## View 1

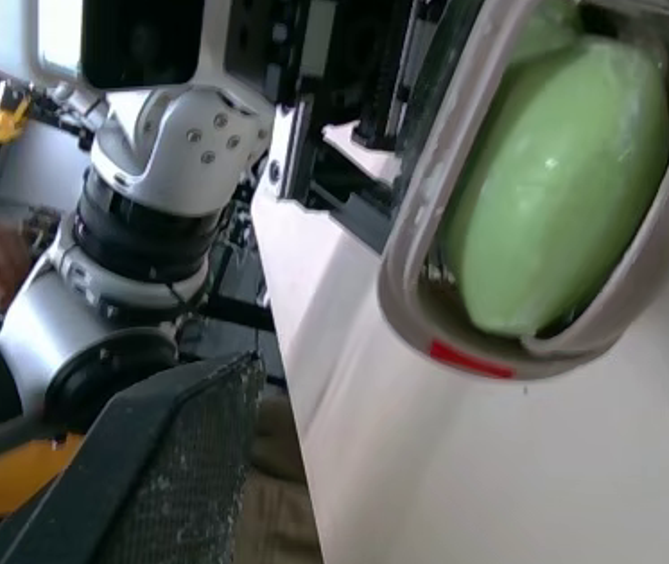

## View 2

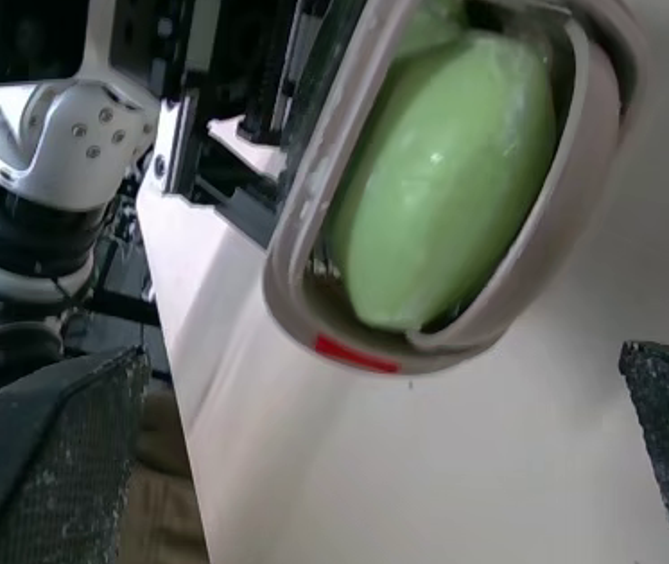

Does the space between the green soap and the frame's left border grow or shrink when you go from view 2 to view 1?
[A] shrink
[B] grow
B
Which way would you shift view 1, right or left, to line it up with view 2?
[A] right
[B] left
B
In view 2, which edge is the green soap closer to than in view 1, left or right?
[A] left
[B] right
A
